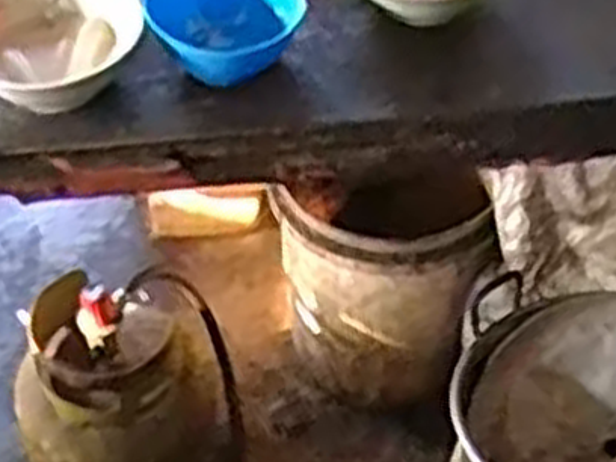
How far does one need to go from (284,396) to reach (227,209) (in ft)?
1.40

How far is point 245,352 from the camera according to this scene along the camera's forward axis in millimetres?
1953

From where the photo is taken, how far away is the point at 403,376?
6.022ft

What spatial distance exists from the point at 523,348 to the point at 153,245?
1036 mm

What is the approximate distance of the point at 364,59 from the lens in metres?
1.15

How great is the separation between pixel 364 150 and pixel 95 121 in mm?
247

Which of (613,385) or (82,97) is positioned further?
(613,385)

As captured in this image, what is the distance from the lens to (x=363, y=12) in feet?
3.88

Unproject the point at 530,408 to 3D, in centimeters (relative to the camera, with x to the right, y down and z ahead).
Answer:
(24.4, 19.4, 130.7)

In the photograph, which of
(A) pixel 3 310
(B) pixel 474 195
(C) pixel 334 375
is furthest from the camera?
(A) pixel 3 310

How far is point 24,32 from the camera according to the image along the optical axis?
3.678ft

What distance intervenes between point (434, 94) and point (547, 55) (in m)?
0.12

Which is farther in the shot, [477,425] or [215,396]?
[215,396]

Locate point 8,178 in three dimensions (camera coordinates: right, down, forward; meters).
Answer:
(-0.266, -0.046, 1.046)

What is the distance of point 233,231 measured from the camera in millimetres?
2199

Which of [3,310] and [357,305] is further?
[3,310]

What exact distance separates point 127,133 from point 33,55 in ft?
0.42

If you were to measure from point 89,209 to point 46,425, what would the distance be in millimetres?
652

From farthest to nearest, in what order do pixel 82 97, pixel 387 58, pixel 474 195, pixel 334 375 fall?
pixel 334 375
pixel 474 195
pixel 387 58
pixel 82 97

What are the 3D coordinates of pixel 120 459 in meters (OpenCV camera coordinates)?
(-0.255, 0.310, 1.594)

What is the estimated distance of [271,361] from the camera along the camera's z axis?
1.93 m

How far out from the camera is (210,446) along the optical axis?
180.1 cm

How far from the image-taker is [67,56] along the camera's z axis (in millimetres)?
1071
